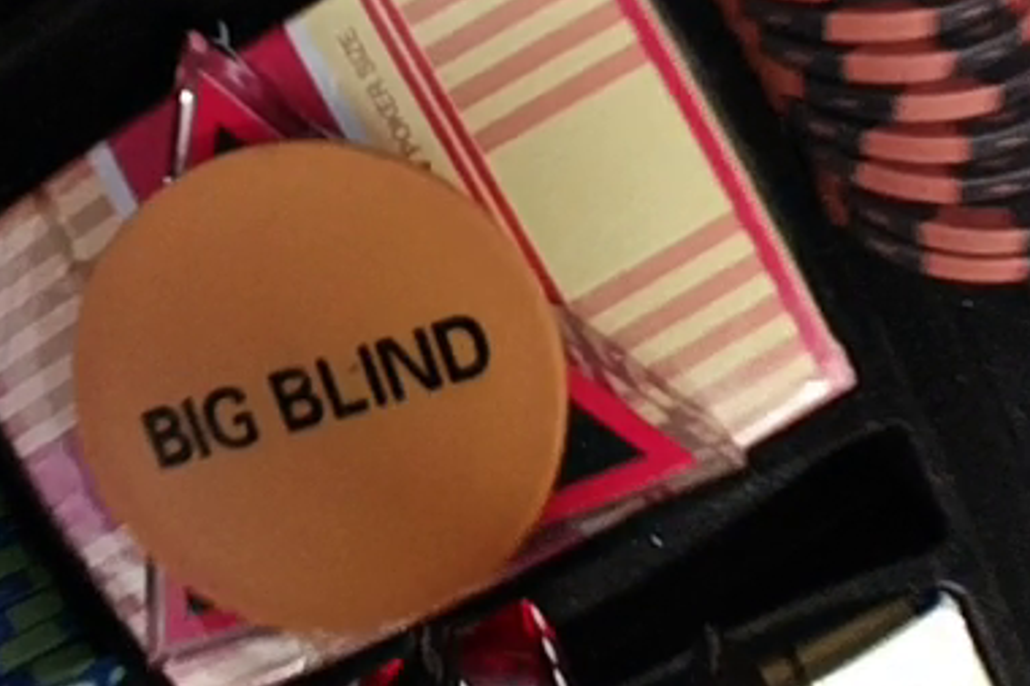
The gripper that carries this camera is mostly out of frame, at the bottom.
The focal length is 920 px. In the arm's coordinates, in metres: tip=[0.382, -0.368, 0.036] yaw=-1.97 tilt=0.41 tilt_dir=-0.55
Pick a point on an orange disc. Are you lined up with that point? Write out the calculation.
Orange disc: at (321, 361)
Going straight down, the gripper lands at: (569, 606)
Offset right in the picture ≈ -0.024 m
Offset up in the picture ≈ 0.039 m
Picture right, in the arm's axes = (cos(yaw), sin(yaw)) = (cos(-1.97), sin(-1.97)) = (-0.389, -0.921)
Picture up, in the arm's axes = (-sin(yaw), cos(yaw)) = (0.921, -0.389)
Move = offset right * picture right + offset up * picture up = -0.024 * (-0.389, -0.921) + 0.039 * (0.921, -0.389) = (0.045, 0.007) m
New position = tip + move = (0.382, -0.368) + (0.045, 0.007) = (0.427, -0.361) m
Length of the move = sqrt(0.045^2 + 0.007^2) = 0.046 m
Lined up (within 0.02 m)? 0.046 >= 0.02, so no
